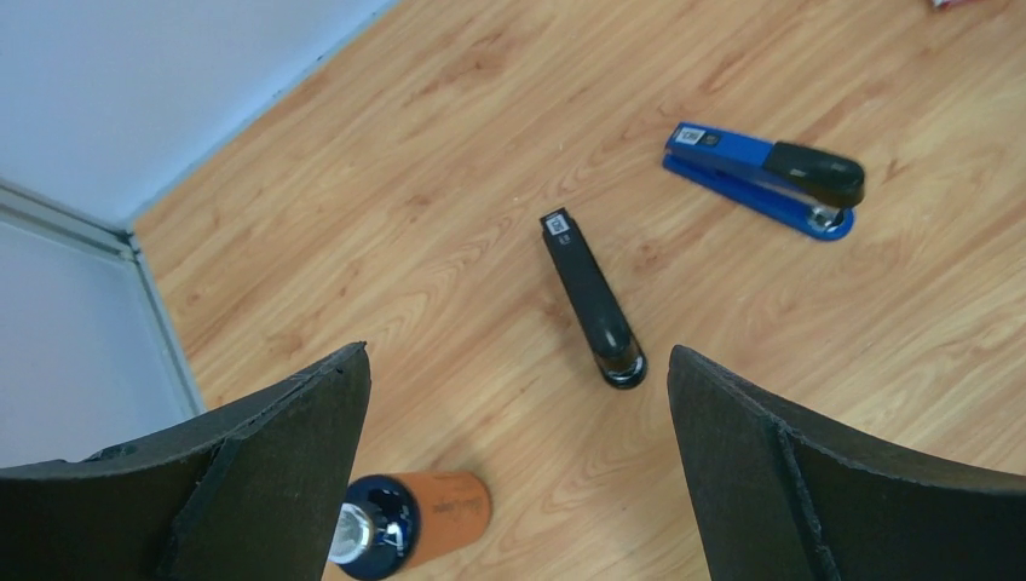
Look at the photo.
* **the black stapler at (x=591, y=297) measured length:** 15.2cm
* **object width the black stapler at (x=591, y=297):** 3.0cm
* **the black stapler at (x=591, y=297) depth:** 36.9cm
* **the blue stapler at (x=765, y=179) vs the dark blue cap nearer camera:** The dark blue cap
